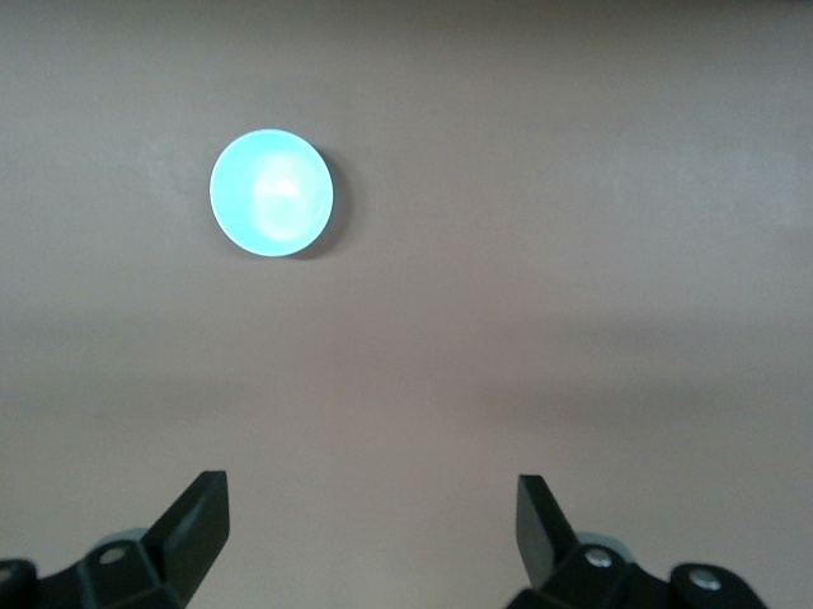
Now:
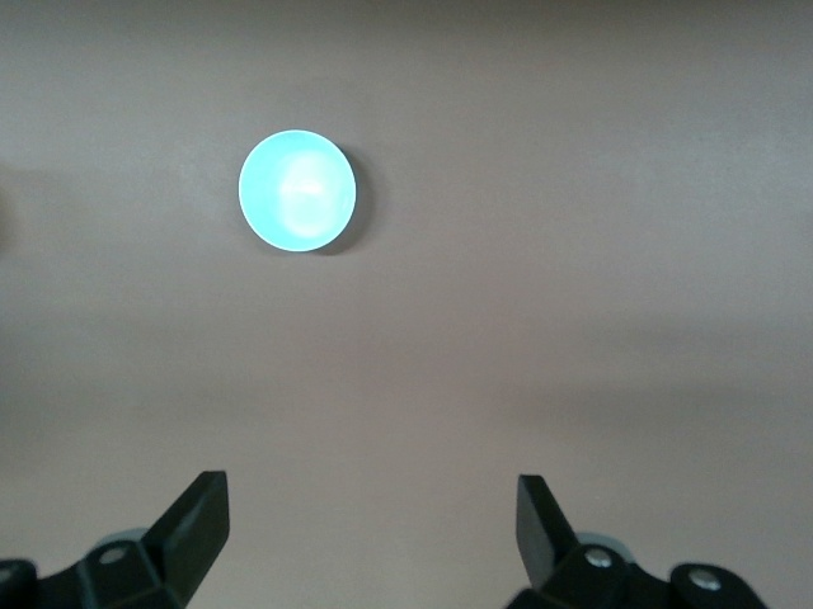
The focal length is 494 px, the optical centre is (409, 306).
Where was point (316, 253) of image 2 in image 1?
[291, 257]
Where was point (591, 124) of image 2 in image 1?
[571, 134]
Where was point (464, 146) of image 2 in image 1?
[444, 151]
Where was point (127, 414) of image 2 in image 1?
[87, 422]
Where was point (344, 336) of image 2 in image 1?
[319, 343]
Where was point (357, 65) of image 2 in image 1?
[336, 64]
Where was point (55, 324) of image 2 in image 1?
[7, 327]
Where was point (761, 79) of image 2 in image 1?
[735, 95]
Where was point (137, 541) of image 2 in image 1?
on the gripper
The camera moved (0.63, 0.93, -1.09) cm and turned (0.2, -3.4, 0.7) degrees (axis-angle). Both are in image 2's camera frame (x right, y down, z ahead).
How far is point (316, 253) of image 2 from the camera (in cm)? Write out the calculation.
Match in image 1: (291, 257)
Lens distortion: small
With the camera's turn undone = (291, 257) rotated by (-0.2, 3.4, -0.7) degrees = (321, 261)
Disparity in y = 261 - 253 = 8 px, too small to triangulate
Estimated depth ≈ 54.6 cm
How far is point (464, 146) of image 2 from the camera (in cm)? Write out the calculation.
Match in image 1: (444, 151)
Lens distortion: small
With the camera's turn undone = (444, 151) rotated by (-0.2, 3.4, -0.7) degrees = (472, 151)
Disparity in x = 472 - 464 = 8 px, too small to triangulate
Estimated depth ≈ 51.7 cm
